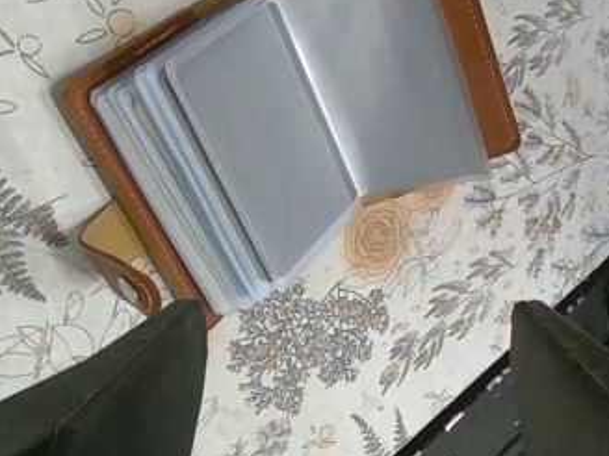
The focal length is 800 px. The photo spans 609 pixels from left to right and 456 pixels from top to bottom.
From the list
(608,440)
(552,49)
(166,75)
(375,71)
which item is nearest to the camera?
(608,440)

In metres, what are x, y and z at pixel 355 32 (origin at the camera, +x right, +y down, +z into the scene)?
(0.020, -0.073, 0.295)

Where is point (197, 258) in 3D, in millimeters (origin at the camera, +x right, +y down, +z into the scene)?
(-37, 10, 285)

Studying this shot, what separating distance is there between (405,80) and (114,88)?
109mm

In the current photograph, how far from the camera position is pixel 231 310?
0.298 m

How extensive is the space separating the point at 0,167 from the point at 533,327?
18.2cm

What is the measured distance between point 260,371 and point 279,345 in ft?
0.043

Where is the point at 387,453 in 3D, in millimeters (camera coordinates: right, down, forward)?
(40, 107, 382)

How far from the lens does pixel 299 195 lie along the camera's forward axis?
0.294 m

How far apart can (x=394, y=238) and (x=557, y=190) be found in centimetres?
12.9

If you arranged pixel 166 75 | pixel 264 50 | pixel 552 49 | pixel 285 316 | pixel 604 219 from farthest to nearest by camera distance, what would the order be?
pixel 604 219
pixel 552 49
pixel 285 316
pixel 264 50
pixel 166 75

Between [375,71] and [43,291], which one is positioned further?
[375,71]

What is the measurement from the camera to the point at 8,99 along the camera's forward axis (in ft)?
0.818

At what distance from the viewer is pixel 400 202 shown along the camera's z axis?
1.186 feet

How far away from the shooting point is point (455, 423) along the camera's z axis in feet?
1.344

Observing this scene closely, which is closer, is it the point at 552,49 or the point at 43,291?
the point at 43,291

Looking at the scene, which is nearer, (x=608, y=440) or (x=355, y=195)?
(x=608, y=440)

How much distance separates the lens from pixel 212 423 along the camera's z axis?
1.037ft

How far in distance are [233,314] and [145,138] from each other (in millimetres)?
84

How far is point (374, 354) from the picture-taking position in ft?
1.203

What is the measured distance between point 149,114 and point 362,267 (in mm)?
134

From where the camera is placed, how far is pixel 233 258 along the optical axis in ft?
0.926

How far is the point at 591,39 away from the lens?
1.433 feet
